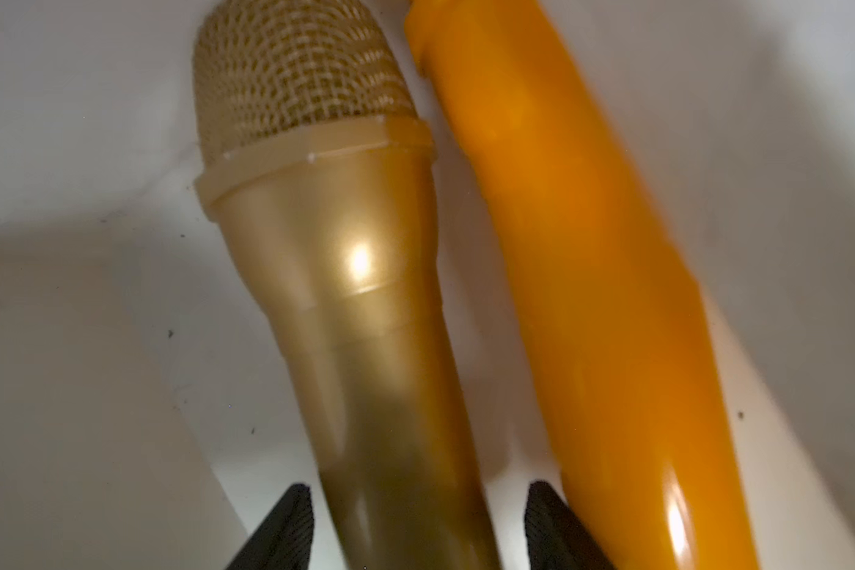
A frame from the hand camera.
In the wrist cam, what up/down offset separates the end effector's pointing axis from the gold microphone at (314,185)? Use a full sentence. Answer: The TCP, moving up or down in the tool frame to center on the gold microphone at (314,185), needs to go 69 millimetres up.
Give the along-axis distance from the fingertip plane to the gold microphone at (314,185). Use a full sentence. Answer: Ignoring sideways offset, the gold microphone at (314,185) is ahead of the fingertips along the approach axis by 6 millimetres.
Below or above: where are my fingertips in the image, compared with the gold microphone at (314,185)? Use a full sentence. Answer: In the image, the fingertips are below the gold microphone at (314,185).
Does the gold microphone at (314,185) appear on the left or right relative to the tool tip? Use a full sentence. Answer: From the hand's current position, the gold microphone at (314,185) is to the left.
